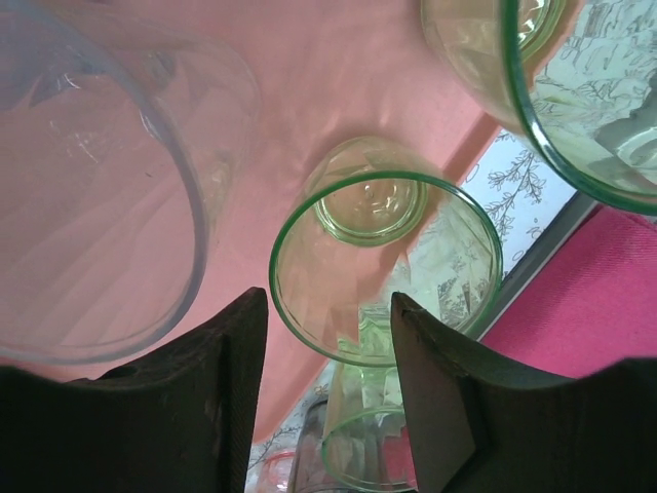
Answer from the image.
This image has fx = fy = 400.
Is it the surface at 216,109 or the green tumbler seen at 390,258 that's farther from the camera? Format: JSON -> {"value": "green tumbler seen at 390,258"}
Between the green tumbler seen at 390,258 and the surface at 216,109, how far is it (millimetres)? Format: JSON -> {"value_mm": 128}
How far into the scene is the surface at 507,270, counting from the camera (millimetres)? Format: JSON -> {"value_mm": 252}
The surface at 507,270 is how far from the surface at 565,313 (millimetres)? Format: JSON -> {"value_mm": 41}
